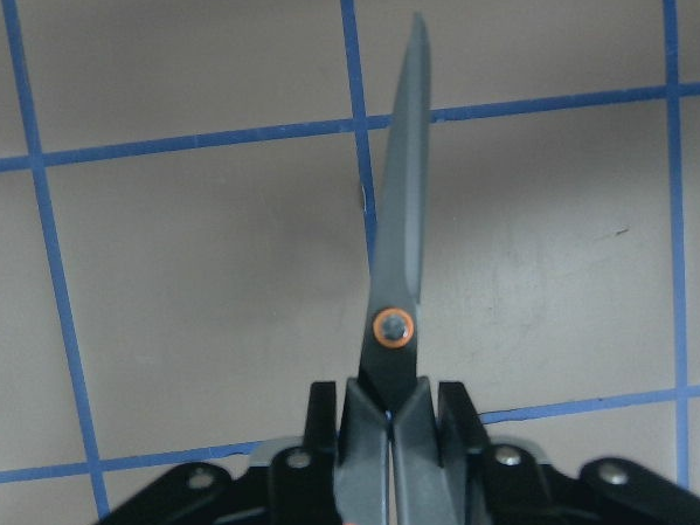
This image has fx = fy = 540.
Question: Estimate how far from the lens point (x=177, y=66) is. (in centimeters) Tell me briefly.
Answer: Along the camera's viewing axis, point (x=177, y=66) is 39.5 cm out.

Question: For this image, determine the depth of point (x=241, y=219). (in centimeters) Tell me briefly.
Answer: Point (x=241, y=219) is at a depth of 41.0 cm.

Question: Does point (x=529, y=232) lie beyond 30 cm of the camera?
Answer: yes

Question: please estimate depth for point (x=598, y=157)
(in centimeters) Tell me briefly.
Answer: Point (x=598, y=157) appears at a camera distance of 41.6 cm.

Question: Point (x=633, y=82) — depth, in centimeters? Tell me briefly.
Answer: From where the picture was taken, point (x=633, y=82) is about 41.1 cm away.

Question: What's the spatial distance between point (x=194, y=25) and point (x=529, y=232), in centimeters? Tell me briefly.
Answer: The Euclidean distance from point (x=194, y=25) to point (x=529, y=232) measures 29.5 cm.

